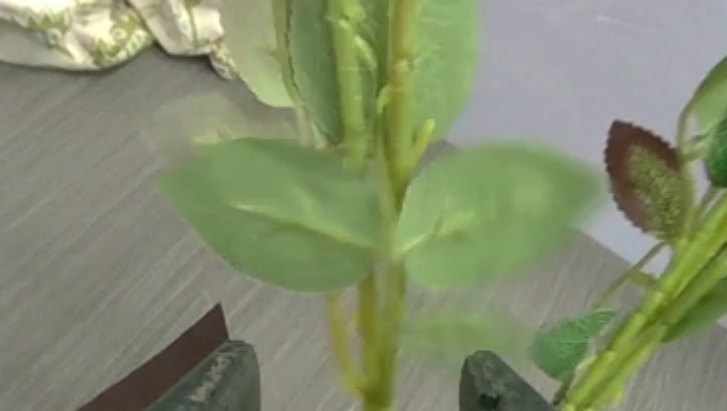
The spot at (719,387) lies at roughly 58 cm from the camera.
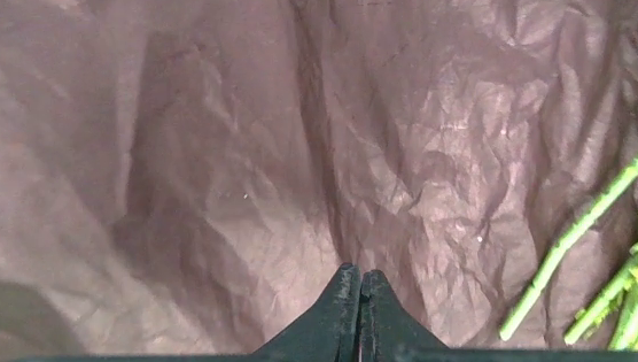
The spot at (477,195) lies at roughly 20 cm from the camera.
